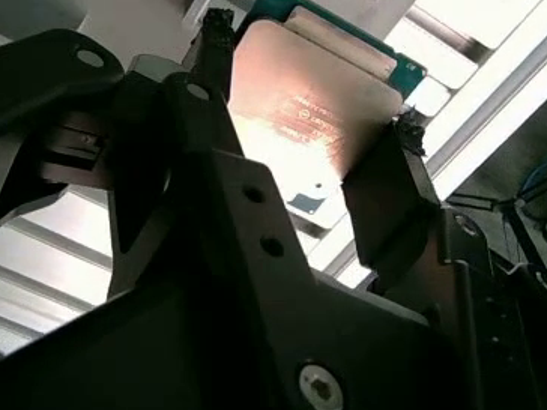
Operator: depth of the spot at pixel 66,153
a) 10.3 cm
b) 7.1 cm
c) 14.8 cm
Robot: a
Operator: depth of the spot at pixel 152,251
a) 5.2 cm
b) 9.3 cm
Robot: b
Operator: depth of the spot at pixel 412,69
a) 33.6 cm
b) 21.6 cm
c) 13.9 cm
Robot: c
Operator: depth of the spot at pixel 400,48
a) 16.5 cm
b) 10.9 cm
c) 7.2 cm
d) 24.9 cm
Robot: d
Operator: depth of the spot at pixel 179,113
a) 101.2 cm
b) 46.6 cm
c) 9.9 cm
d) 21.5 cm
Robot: c
